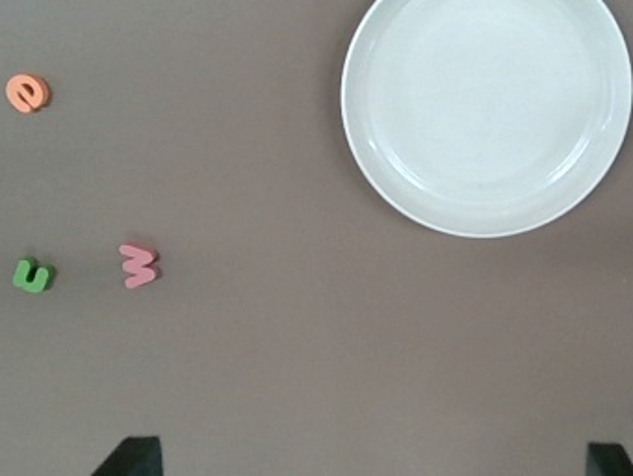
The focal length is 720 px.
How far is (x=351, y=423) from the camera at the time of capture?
60.8 cm

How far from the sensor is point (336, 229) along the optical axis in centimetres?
54.8

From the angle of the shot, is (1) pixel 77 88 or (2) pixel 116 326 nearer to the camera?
(1) pixel 77 88

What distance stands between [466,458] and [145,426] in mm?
270

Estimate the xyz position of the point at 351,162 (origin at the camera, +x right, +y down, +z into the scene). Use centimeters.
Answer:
(2.7, -5.5, 52.7)

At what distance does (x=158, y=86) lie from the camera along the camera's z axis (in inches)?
20.70

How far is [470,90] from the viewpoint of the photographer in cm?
49.1

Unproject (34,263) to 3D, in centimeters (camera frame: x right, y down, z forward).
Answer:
(-21.3, 1.8, 58.9)

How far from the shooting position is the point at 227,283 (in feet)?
1.890

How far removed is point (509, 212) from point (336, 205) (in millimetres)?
128

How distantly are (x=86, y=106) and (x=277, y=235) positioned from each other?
0.164 metres

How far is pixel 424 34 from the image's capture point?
481mm

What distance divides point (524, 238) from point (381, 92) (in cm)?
15.5

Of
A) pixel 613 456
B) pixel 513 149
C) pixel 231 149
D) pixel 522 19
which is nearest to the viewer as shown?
pixel 613 456

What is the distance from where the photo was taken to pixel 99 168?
0.554 meters

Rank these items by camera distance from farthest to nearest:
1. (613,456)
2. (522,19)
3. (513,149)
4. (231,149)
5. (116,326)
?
1. (116,326)
2. (231,149)
3. (513,149)
4. (522,19)
5. (613,456)

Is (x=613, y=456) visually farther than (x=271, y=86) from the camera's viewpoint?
No

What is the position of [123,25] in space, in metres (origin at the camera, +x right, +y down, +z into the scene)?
(-0.132, -0.148, 0.513)

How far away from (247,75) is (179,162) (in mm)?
84

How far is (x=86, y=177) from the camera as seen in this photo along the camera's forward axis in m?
0.559

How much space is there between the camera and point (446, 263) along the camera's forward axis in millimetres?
545

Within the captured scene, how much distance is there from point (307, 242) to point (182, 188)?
10.0cm

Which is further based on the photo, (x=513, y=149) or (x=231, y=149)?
(x=231, y=149)
